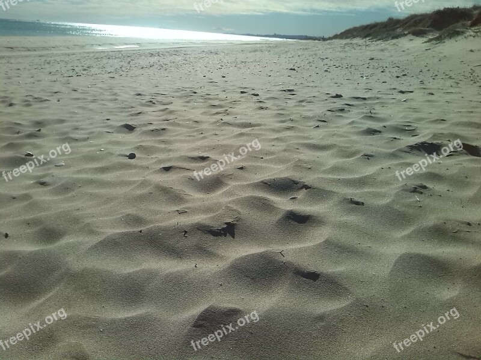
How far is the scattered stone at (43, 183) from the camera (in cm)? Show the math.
Edge pixels: (36, 181), (49, 184)
Actual size ≈ 11.4 cm
Size in the image = √((49 − 36)² + (184 − 181)²) = 13 px
Focal length ≈ 340 px
Distance = focal length × actual size ÷ size in the image = 340 × 11.4 ÷ 13 = 298.2 cm
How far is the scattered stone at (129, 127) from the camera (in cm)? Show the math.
Edge pixels: (123, 124), (134, 130)
Actual size ≈ 15.0 cm
Size in the image = √((134 − 123)² + (130 − 124)²) = 13 px
Distance = focal length × actual size ÷ size in the image = 340 × 15.0 ÷ 13 = 392.3 cm
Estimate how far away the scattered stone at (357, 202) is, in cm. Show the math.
Edge pixels: (349, 199), (364, 205)
Actual size ≈ 10.7 cm
Size in the image = √((364 − 349)² + (205 − 199)²) = 16 px
Distance = focal length × actual size ÷ size in the image = 340 × 10.7 ÷ 16 = 227.4 cm
